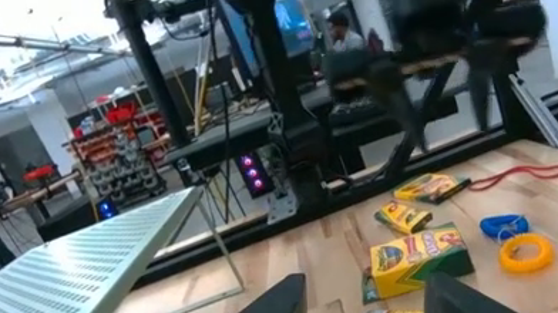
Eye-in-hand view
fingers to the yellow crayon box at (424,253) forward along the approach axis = 0.321 m
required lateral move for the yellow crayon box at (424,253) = right
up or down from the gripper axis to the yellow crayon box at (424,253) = down
